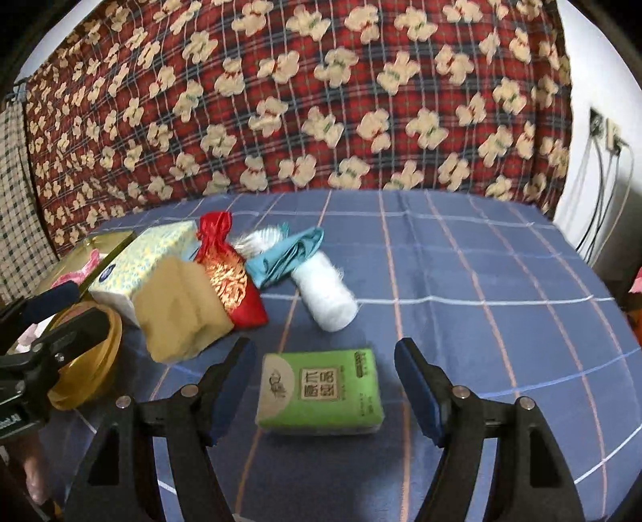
- How wide is the teal cloth at 287,257, for grasping purposes? No need to be exact. Tell me briefly.
- 3 cm or so.
- Which is nearer to the camera, would you say: the white roll at 325,295 or the green tissue pack at 321,392? Answer in a sentence.
- The nearer one is the green tissue pack.
- What's the distance between the red pouch at 229,277 and the white roll at 325,295? No need to be exact. Answer in a sentence.
- The distance is about 8 cm.
- Quick one: depth of the teal cloth at 287,257? No need to be exact. Tell me briefly.
- 21 cm from the camera.
- I need to know which is nearer the camera, the red pouch at 229,277 or the desk at 482,281. Answer in a sentence.
- It looks like the red pouch is nearer.
- So how long's the teal cloth at 287,257? No need to be exact. Answer in a sentence.
- It comes to about 7 cm.
